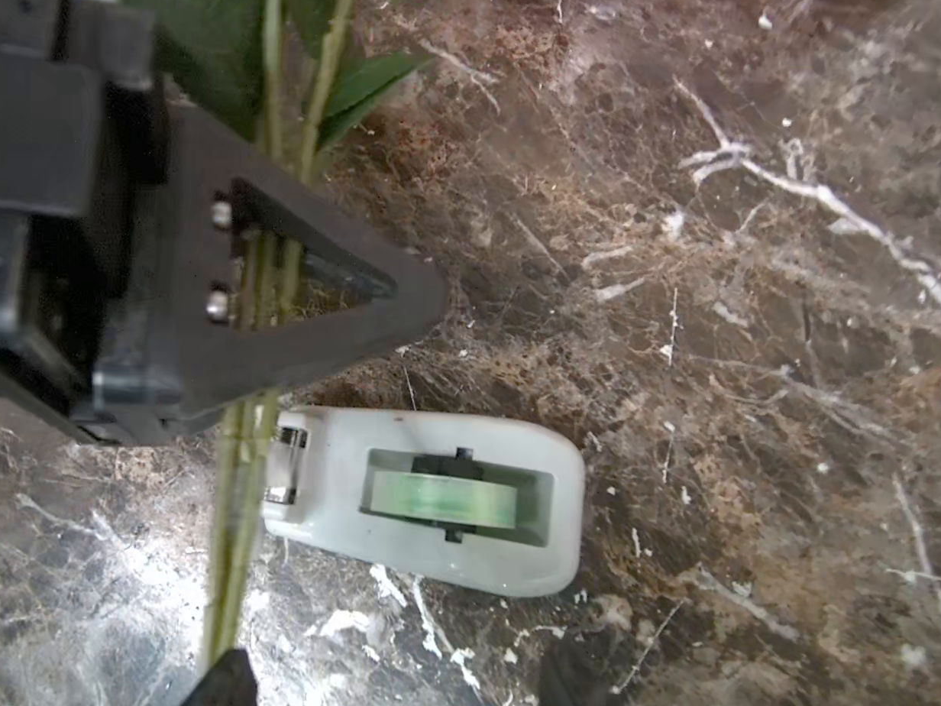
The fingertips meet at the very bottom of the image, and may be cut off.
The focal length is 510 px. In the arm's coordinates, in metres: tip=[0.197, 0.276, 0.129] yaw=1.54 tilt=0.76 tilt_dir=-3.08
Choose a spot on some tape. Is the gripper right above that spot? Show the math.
Tape: at (428, 503)
Going straight down, the gripper lands at: (423, 602)
Gap right in the picture ≈ 0.004 m
Gap up in the picture ≈ 0.033 m
Picture right, in the arm's axes = (cos(yaw), sin(yaw)) = (cos(1.54), sin(1.54)) = (0.031, 1.000)
Picture up, in the arm's axes = (-sin(yaw), cos(yaw)) = (-1.000, 0.031)
Move = gap right × picture right + gap up × picture up = 0.004 × (0.031, 1.000) + 0.033 × (-1.000, 0.031) = (-0.033, 0.005) m
Goal = tip + move = (0.197, 0.276) + (-0.033, 0.005) = (0.164, 0.281) m
Distance to move = √((-0.033)² + 0.005²) = 0.033 m
Lined up (within 0.02 m)? 0.033 ≥ 0.02, so no
